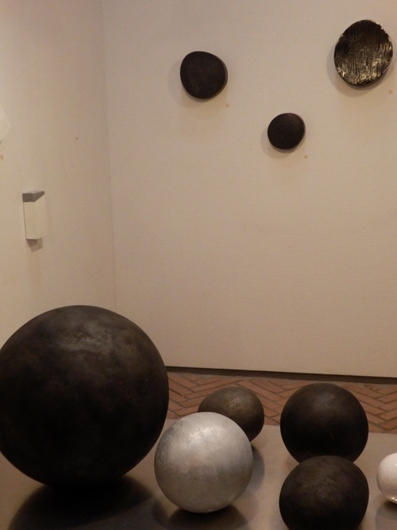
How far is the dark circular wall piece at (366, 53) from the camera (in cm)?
297.1
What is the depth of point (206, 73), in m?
3.119
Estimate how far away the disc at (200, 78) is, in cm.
314.4
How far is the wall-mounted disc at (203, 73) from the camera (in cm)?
314.4
